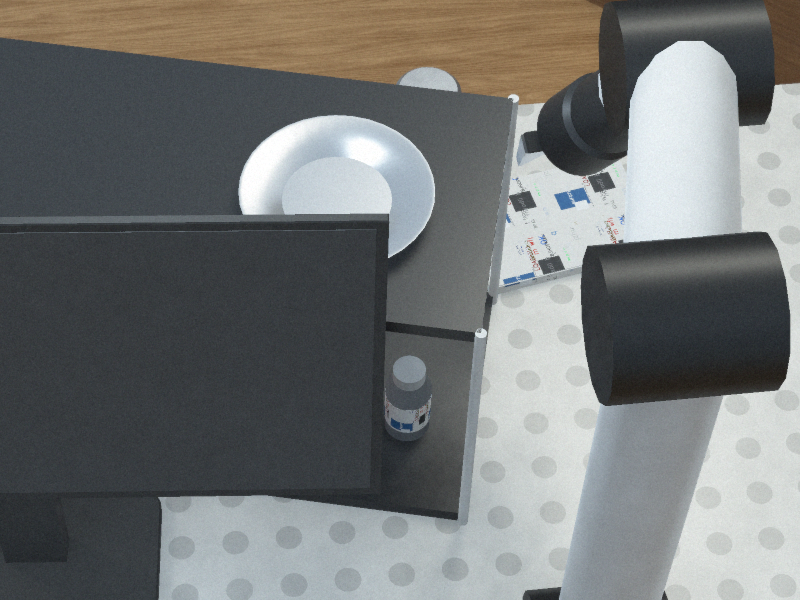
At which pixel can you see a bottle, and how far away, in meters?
[407, 399], 1.918 meters

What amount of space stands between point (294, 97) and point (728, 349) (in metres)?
0.641

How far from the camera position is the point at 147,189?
1769 mm

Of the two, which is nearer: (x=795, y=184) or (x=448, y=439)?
(x=448, y=439)

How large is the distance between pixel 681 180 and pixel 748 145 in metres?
0.830

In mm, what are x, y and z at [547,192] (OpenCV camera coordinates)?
(150, -110, 2150)

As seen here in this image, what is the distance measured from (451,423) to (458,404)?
0.074 feet

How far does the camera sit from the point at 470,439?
71.43 inches

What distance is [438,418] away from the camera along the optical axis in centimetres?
198.7

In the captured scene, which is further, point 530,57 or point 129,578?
point 530,57

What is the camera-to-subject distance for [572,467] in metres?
1.975

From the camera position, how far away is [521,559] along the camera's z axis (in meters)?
1.917

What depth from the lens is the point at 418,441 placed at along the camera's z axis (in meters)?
1.972

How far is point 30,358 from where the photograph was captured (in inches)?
63.39

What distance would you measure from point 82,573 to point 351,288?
0.490m

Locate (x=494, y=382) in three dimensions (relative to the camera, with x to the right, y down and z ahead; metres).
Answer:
(0.091, 0.079, 2.029)

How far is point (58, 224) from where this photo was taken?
1477mm
